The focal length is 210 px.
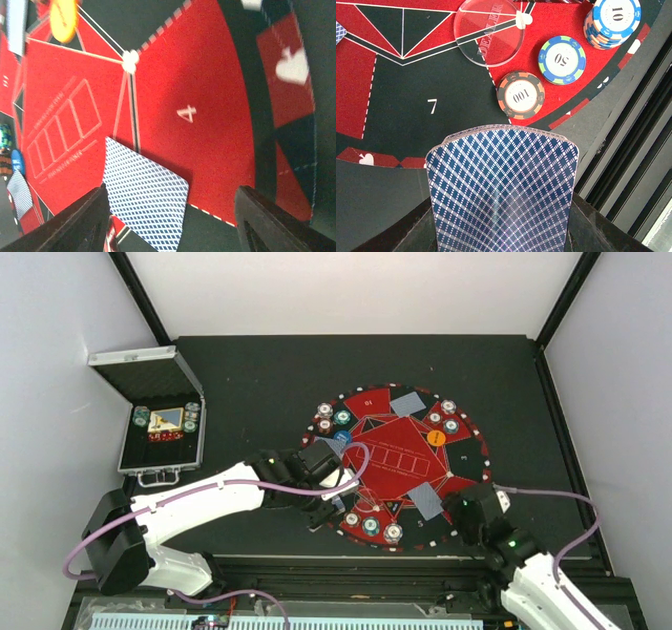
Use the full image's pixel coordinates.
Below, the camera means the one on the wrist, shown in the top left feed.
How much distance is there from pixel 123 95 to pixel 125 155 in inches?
1.83

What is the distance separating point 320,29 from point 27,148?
0.346 m

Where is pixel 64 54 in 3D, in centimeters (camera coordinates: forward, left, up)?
(20.7, 10.3, 7.3)

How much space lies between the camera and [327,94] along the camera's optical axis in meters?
0.082

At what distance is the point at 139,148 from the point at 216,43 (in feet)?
0.287

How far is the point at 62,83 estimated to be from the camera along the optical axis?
21.5 cm

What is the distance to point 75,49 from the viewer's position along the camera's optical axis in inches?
7.66

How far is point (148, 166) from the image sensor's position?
0.481 feet

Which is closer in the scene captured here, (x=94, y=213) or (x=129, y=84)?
(x=94, y=213)

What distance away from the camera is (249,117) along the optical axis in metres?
0.102

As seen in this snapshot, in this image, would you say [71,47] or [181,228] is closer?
[181,228]

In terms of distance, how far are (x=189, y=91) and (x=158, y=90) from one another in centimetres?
2.4

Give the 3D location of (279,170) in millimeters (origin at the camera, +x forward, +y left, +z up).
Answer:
(95, -53, -21)

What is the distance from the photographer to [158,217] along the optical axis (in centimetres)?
14.5

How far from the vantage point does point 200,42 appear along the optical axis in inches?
4.50

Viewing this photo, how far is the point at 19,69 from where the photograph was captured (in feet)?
0.947

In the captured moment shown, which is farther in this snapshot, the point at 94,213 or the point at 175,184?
the point at 175,184

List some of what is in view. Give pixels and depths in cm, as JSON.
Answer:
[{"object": "single blue-backed card", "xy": [144, 197], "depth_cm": 15.1}, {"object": "orange round button", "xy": [64, 19], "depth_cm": 19.6}]
